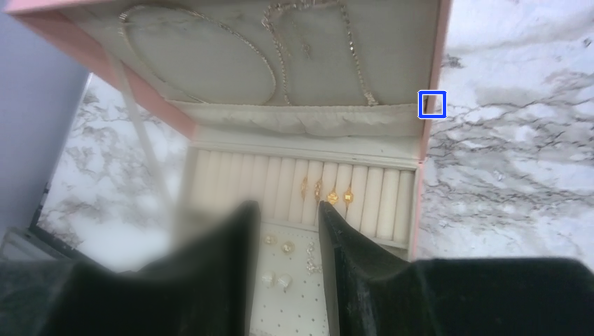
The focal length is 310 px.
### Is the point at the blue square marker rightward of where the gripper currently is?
Yep.

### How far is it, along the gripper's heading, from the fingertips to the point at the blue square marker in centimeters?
Close to 6.3cm.

